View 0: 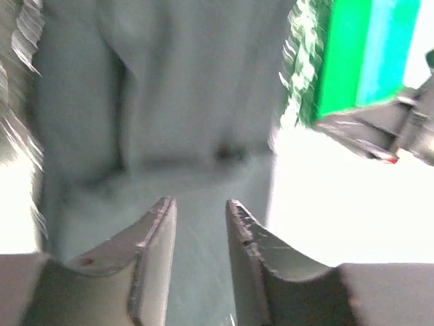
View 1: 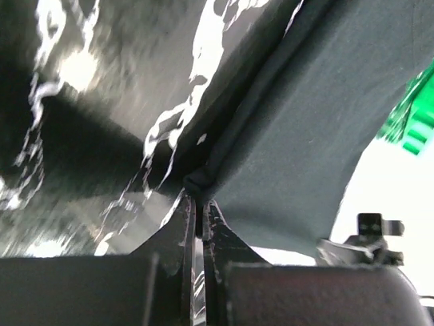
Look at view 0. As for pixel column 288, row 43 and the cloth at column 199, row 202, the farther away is pixel column 288, row 43.
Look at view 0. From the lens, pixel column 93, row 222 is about 8.4 inches away.
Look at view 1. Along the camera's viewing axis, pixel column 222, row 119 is 5.8 inches out.
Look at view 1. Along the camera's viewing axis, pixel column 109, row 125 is 3.9 inches out.
